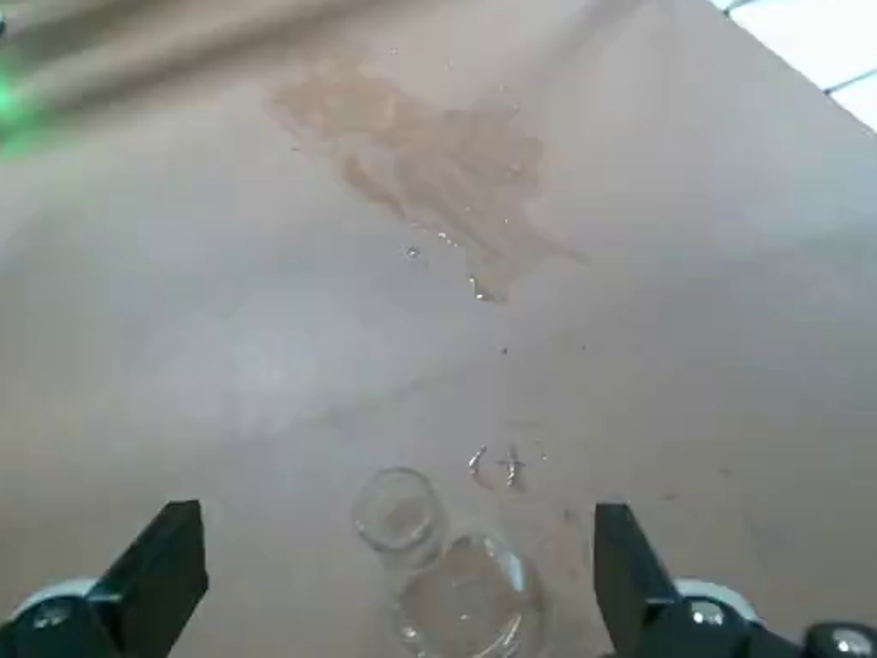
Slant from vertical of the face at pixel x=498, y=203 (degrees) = 89
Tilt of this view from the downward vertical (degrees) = 38
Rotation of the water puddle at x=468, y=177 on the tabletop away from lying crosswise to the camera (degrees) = 53
